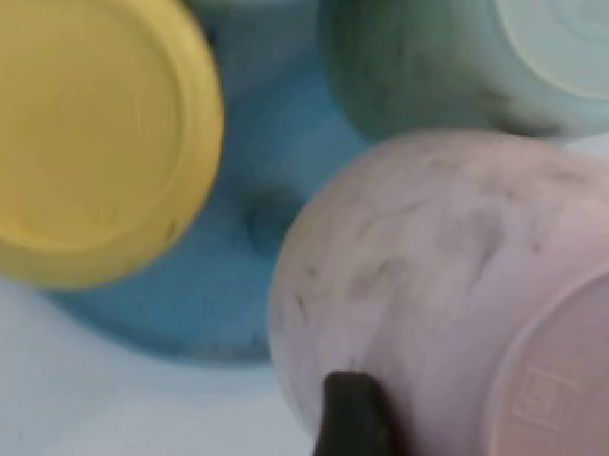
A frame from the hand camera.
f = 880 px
shallower of the pink cup at <506, 328> and the surface at <265, 244> ... the pink cup at <506, 328>
distance camera to the surface at <0, 340> ... 294mm
distance the surface at <561, 405> to the pink cup at <506, 328> ... 10mm
measured depth of the surface at <518, 311> ... 97mm
the surface at <174, 328> z distance from camera ... 300mm
point-to-point distance the surface at <265, 244>–the surface at <0, 340> ... 94mm
the surface at <172, 362> distance to camera ... 304mm
